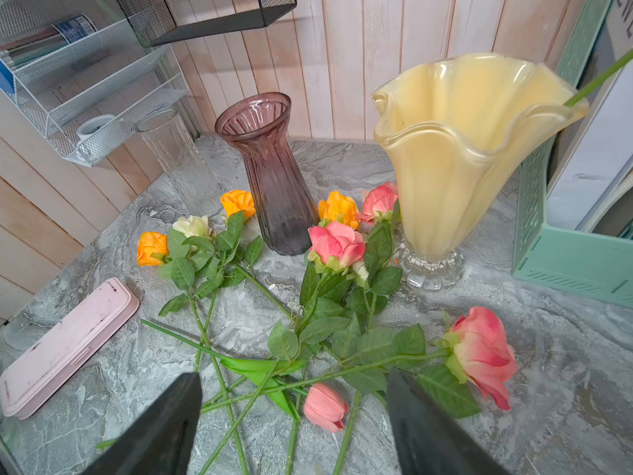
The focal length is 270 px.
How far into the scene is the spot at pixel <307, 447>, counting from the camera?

Its depth is about 0.290 m.

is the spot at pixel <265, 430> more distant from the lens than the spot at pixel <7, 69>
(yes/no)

no

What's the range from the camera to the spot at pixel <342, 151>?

The camera is 0.617 m from the spot at pixel <342, 151>.

